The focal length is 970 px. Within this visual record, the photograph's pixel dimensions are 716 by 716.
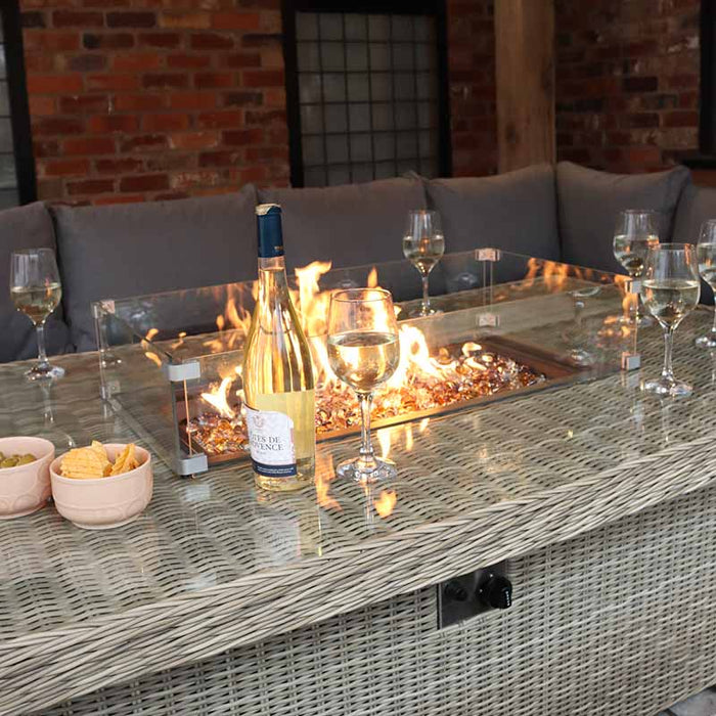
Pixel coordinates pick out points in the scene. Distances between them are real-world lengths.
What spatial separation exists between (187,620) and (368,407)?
370 millimetres

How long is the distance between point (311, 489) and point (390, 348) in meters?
0.21

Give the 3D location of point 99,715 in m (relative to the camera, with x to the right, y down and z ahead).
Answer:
(-0.27, 0.37, 1.00)

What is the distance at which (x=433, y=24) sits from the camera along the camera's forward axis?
4809 millimetres

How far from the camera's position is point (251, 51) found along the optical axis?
4312 millimetres

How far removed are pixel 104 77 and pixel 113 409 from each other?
113 inches

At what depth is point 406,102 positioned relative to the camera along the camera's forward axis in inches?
190

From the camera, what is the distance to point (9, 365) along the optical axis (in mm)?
1830

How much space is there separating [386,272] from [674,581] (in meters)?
0.82

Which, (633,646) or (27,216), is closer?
(633,646)

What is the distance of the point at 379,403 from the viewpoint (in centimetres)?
150

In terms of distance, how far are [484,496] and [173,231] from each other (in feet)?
5.82

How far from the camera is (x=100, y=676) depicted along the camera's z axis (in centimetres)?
92

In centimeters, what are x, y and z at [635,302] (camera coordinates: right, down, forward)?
(46, -9, 159)

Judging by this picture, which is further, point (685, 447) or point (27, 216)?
point (27, 216)

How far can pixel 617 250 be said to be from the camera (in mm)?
1896

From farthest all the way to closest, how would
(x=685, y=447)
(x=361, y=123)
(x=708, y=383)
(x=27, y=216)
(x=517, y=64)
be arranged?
(x=361, y=123) → (x=517, y=64) → (x=27, y=216) → (x=708, y=383) → (x=685, y=447)

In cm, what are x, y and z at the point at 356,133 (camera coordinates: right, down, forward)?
(-1, -109, 473)

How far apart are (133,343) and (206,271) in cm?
127

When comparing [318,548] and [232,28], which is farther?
[232,28]

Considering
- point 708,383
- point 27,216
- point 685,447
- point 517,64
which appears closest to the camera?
point 685,447

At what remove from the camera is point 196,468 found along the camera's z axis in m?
1.25

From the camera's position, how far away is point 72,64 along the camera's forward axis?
3.96 meters
